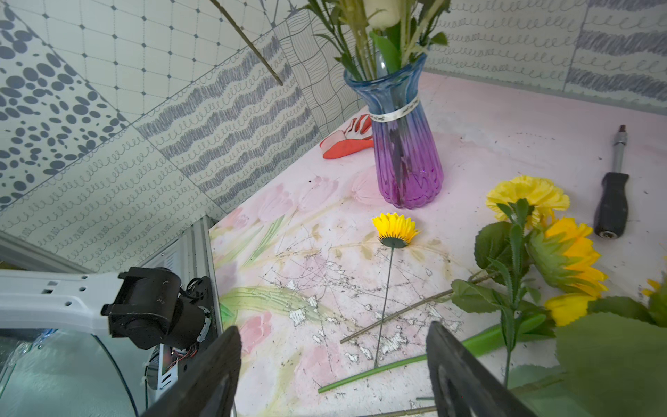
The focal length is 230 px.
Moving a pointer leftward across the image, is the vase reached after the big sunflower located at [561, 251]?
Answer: yes
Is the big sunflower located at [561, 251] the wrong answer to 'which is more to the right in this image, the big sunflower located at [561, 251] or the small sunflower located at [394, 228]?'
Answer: no
